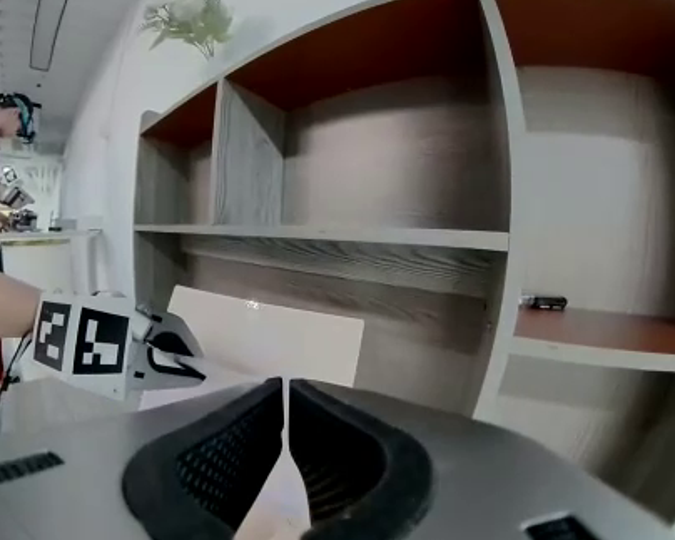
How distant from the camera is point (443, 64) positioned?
25.4 cm

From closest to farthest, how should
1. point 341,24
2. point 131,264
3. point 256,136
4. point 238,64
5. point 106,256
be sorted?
point 341,24
point 238,64
point 256,136
point 131,264
point 106,256

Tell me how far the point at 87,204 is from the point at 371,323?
2050 mm

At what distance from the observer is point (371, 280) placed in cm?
33.0

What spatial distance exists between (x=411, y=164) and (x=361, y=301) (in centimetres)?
19.3

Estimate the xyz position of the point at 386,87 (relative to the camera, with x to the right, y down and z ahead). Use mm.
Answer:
(78, -251, 309)

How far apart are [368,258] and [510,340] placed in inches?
7.46

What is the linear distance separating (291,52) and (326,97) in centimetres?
11.8

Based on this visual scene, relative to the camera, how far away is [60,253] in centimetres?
67.4

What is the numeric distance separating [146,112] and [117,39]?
1877 mm

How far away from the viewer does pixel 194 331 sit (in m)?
0.350

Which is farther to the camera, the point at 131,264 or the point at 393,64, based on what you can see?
the point at 131,264

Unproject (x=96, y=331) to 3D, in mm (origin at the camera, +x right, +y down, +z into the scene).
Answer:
(-189, 55, 144)

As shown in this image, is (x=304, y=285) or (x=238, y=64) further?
(x=304, y=285)

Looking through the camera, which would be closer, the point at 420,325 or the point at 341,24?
the point at 341,24

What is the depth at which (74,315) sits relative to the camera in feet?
0.420

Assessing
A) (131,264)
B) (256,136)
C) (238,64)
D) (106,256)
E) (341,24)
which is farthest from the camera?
(106,256)

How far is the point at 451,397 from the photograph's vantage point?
0.304 meters

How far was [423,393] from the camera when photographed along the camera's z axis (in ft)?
1.053

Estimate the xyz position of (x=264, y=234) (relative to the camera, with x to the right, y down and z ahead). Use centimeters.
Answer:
(-7.4, -3.6, 25.0)

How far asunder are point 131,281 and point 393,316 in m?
1.007

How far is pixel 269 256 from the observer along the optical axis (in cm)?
41.1

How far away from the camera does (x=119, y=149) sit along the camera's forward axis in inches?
33.07
